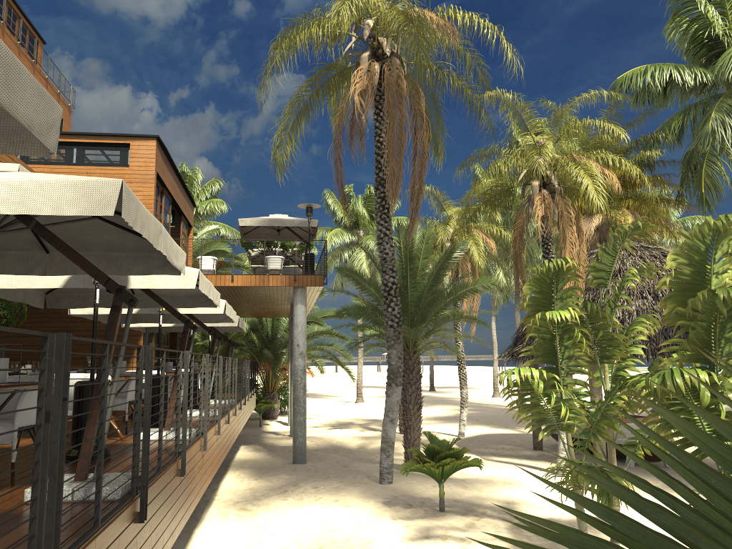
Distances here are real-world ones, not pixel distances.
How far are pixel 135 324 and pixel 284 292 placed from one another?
6.19 meters

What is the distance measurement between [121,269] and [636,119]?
22.6 meters

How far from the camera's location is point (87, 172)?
1704 cm

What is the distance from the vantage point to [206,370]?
7.73m

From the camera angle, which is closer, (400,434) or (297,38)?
(297,38)

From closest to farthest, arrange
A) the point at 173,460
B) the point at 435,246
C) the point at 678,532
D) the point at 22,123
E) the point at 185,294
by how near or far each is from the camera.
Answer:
the point at 678,532 < the point at 22,123 < the point at 173,460 < the point at 185,294 < the point at 435,246

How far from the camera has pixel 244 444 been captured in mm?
21197

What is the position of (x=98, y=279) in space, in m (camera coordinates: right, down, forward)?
(-1.91, 0.12, 4.53)

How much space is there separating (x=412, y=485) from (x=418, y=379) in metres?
2.85

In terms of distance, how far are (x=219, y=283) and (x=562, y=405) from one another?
453 inches

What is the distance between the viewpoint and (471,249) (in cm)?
2305

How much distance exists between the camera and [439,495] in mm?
11318

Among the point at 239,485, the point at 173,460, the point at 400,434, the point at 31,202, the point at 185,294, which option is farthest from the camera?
the point at 400,434

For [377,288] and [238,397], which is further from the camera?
[377,288]

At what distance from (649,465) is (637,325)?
31.5 ft

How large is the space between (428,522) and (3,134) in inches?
375

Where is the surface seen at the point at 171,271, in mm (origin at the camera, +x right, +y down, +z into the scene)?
(-1779, 81, 5787)

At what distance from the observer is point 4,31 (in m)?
26.7

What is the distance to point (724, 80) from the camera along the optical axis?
19.5 metres

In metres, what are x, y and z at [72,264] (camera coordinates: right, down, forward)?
(-2.63, 0.02, 5.69)

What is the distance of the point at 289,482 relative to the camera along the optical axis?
47.5ft

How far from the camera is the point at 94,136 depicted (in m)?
17.2

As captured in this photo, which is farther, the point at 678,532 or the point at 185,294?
the point at 185,294
